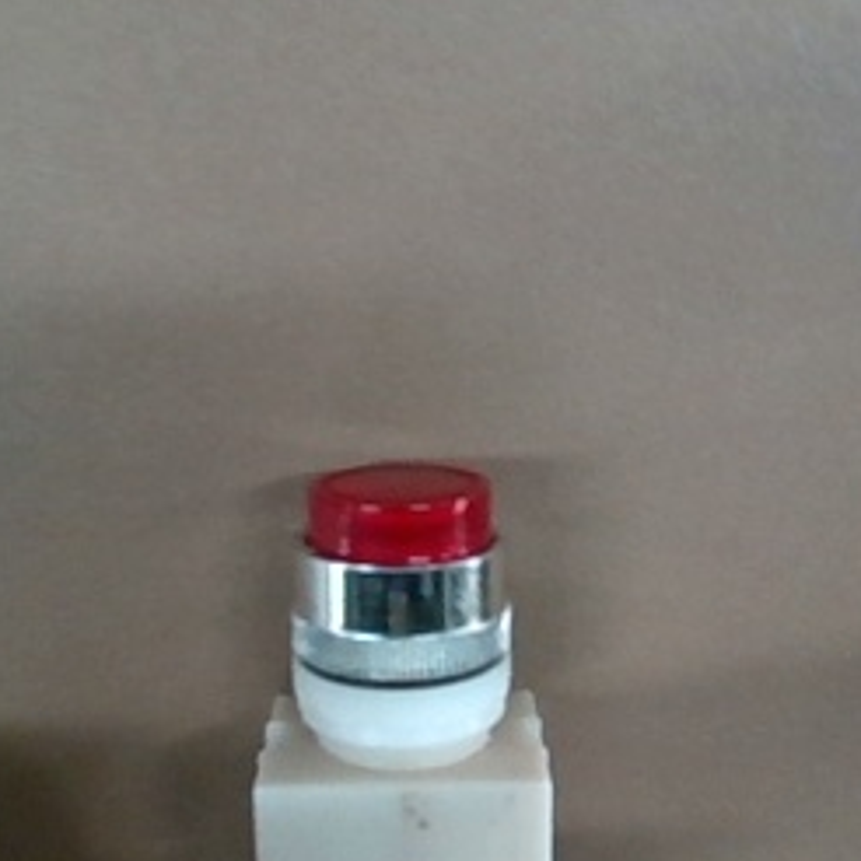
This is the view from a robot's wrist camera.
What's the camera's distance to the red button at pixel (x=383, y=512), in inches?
6.3 in
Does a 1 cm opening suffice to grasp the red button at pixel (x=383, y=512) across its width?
no
